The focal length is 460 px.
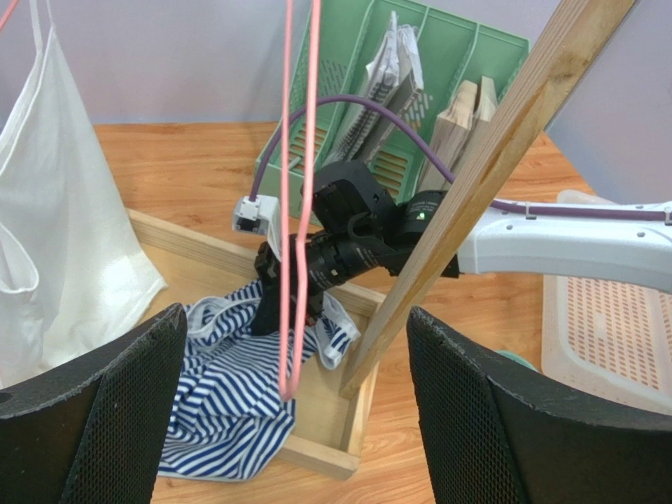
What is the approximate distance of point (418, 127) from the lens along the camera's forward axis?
861 mm

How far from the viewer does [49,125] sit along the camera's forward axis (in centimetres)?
39.8

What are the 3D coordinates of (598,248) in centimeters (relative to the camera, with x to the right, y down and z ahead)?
(21.0, -0.2, 38.2)

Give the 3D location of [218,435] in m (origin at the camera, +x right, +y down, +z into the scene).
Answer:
(-0.127, 0.197, 0.474)

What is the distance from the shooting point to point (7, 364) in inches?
15.92

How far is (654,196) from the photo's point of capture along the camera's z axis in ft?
3.010

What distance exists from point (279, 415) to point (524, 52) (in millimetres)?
631

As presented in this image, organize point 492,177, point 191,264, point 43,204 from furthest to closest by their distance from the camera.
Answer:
1. point 191,264
2. point 43,204
3. point 492,177

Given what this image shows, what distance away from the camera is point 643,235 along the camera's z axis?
0.368 m

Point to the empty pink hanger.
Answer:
(286, 211)

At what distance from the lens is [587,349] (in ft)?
2.355

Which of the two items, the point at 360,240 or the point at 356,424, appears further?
the point at 356,424

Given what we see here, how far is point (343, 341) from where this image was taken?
1.817ft

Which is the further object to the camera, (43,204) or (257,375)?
(257,375)

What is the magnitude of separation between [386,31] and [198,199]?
1.258 feet

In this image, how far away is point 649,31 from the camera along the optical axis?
91.1cm

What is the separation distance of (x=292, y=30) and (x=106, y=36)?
300mm

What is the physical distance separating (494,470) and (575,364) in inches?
22.08
